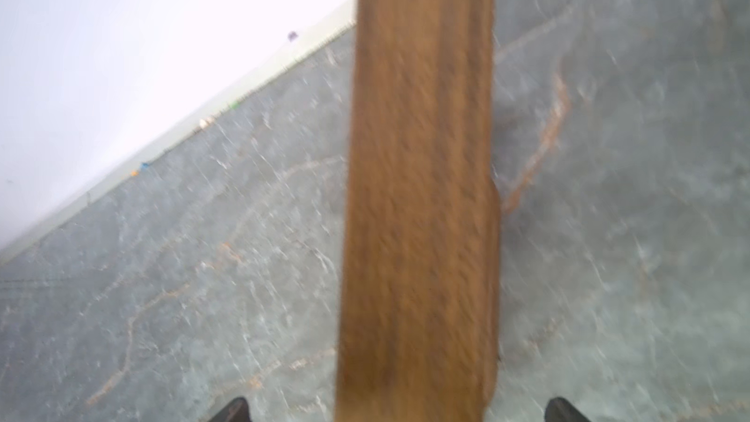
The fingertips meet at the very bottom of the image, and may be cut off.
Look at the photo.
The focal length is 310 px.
How far past the fingertips, in the pointing direction, is the bar seen at (415,258)? Something like 2.1 cm.
In the tool frame, what's the up-or-down component of the offset to the bar seen at (415,258) from the tool axis? Target offset 4.0 cm up.
Give the horizontal offset in the image from the fingertips to the bar seen at (415,258). 0.5 cm to the right, approximately.
